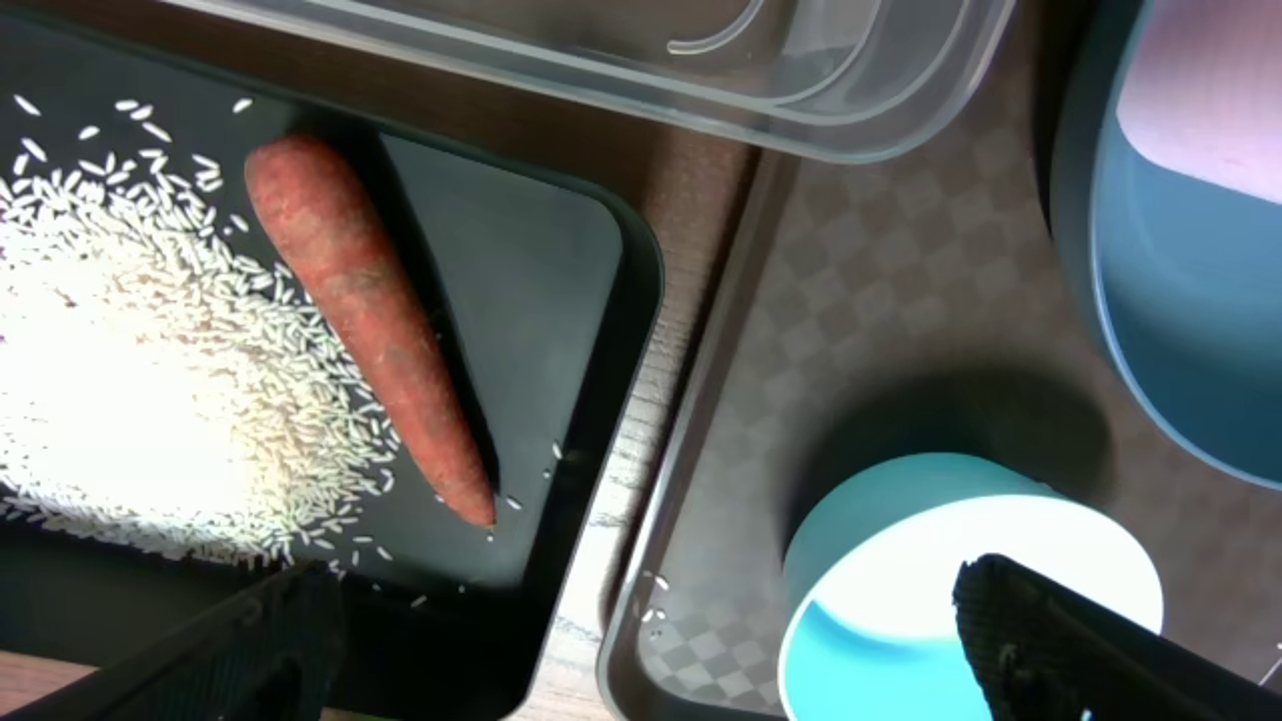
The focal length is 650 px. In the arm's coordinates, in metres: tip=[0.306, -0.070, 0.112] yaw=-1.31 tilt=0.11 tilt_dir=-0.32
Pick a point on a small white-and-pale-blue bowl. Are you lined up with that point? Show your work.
Small white-and-pale-blue bowl: pixel (936, 509)
Spot straight below the gripper: (622, 344)
Offset right in the image ≈ 0.087 m
Offset up in the image ≈ -0.037 m
Image right, in the arm's axes = (cos(yaw), sin(yaw)) = (cos(-1.31), sin(-1.31)) = (0.258, -0.966)
Image up, in the arm's axes = (-sin(yaw), cos(yaw)) = (0.966, 0.258)
Move = offset right × image right + offset up × image up = 0.087 × (0.258, -0.966) + (-0.037) × (0.966, 0.258) = (-0.013, -0.094) m
Goal = tip + move = (0.306, -0.070) + (-0.013, -0.094) = (0.293, -0.164) m
Length of the move = √((-0.013)² + (-0.094)²) = 0.095 m
Lined up (within 0.02 m)? 0.095 ≥ 0.02, so no
